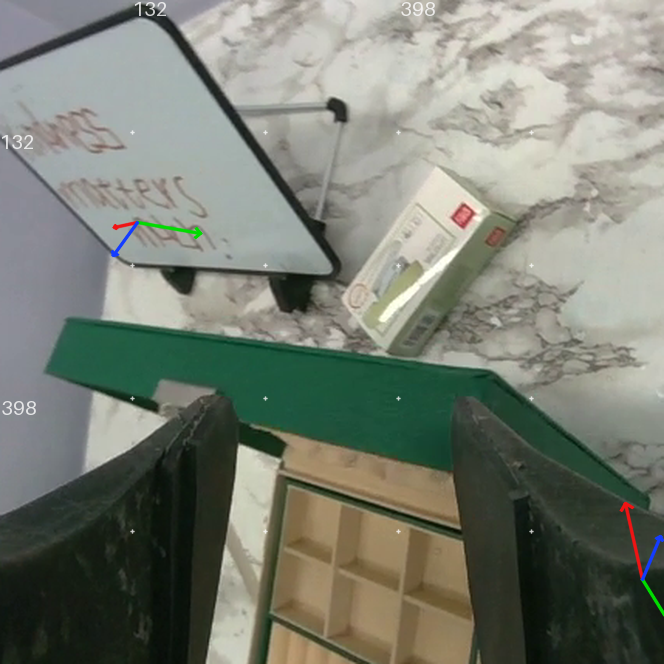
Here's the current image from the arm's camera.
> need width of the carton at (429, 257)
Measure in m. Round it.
0.06 meters
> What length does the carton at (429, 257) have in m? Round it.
0.11 meters
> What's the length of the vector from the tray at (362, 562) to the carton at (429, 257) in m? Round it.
0.19 meters
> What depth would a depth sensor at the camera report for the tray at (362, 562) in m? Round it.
0.41 meters
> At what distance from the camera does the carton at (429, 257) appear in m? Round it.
0.41 meters
